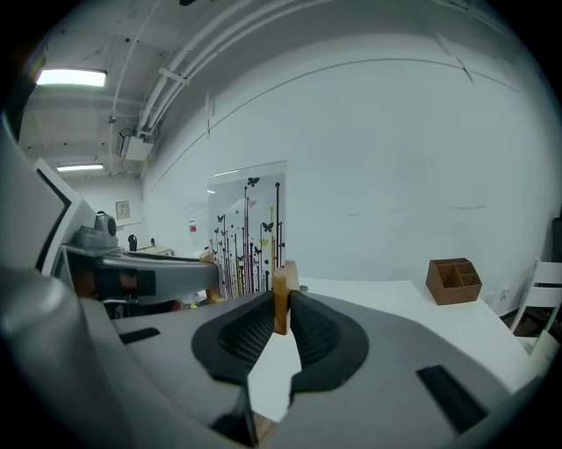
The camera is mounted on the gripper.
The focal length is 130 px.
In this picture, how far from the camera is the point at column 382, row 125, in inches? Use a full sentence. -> The point at column 382, row 125 lies at roughly 21.5 in from the camera.
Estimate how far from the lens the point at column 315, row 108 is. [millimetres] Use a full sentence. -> Measured from the camera, the point at column 315, row 108 is 692 mm away.
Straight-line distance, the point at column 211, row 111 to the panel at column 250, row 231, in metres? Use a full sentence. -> The 3D distance between the point at column 211, row 111 and the panel at column 250, row 231 comes to 1.829 m.
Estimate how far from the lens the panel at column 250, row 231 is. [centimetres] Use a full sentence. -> The panel at column 250, row 231 is at a depth of 11.4 cm.
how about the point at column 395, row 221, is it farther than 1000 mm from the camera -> No
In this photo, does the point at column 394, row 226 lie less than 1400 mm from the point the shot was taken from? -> Yes
